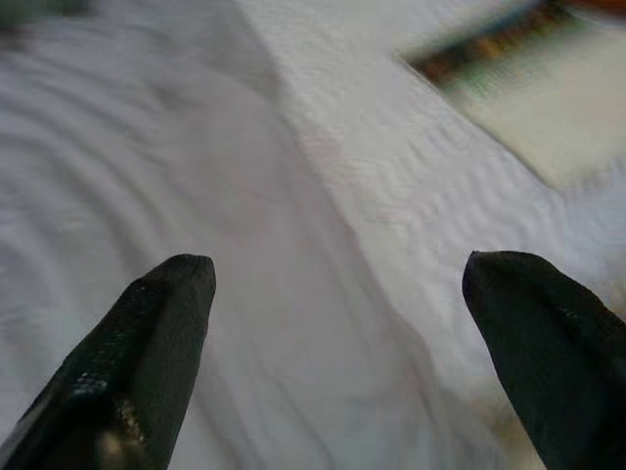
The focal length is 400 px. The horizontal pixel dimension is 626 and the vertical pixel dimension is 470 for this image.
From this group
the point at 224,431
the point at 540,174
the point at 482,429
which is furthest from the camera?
the point at 540,174

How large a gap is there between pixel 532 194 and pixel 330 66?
1.025ft

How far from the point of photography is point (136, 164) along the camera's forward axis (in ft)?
1.470

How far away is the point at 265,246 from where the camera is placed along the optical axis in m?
0.316

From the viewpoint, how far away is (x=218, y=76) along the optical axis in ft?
1.392

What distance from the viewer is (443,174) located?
1.244 ft

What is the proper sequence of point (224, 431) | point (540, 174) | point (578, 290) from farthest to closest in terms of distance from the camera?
point (540, 174), point (224, 431), point (578, 290)

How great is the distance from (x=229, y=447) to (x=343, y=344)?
0.309ft

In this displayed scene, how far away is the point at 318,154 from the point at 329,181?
0.044 meters

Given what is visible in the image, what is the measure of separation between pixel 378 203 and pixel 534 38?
291mm

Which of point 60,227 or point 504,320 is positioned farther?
point 60,227

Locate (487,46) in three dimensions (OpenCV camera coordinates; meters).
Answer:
(0.205, -0.224, 0.469)

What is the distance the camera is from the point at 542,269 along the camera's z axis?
82 mm

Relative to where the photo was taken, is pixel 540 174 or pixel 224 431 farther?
pixel 540 174

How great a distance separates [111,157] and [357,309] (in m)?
0.362

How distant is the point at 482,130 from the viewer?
39.9 cm

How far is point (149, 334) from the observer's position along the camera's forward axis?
65mm

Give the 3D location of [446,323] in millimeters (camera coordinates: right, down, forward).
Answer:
(102, 69, 308)

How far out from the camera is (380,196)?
382mm

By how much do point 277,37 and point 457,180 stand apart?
391mm

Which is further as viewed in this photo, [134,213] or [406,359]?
[134,213]

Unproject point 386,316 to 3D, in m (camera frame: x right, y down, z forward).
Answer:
(0.052, 0.060, 0.291)

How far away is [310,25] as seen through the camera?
1.964ft
